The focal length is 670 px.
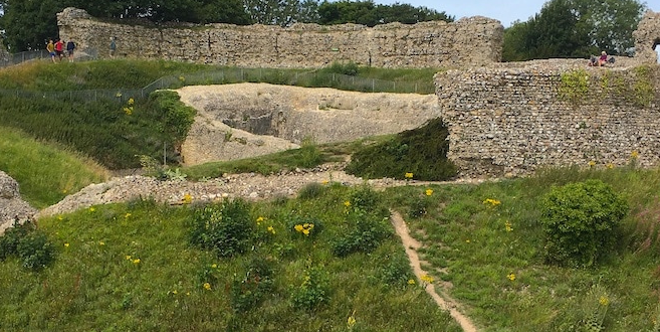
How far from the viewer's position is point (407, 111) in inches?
1057

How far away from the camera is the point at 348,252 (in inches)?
513

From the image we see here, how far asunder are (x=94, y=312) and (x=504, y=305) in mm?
7195

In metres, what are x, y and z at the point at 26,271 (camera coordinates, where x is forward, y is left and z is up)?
(13.27, 6.01, -2.08)

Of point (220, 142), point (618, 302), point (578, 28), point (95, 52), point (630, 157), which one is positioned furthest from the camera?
point (578, 28)

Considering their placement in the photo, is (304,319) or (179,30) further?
(179,30)

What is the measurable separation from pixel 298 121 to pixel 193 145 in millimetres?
4397

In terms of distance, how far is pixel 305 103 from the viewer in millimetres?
28424

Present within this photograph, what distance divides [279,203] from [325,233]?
1.73 meters

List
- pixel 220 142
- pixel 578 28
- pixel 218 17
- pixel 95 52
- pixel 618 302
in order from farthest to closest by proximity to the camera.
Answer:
pixel 578 28
pixel 218 17
pixel 95 52
pixel 220 142
pixel 618 302

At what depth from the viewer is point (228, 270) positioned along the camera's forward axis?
12597 mm

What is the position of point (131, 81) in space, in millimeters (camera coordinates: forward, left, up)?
(31156, 9265, 3910)

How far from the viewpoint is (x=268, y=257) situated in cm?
1291

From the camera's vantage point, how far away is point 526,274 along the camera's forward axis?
12.3 meters

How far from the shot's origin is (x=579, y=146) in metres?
15.8

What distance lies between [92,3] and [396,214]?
1071 inches

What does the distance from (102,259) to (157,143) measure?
1424 centimetres

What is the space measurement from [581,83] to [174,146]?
54.9ft

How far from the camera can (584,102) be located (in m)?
15.8

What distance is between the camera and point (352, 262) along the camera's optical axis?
1273 cm

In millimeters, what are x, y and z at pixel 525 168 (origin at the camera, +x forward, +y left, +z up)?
(15894, -4618, -57)

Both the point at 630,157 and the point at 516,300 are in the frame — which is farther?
the point at 630,157
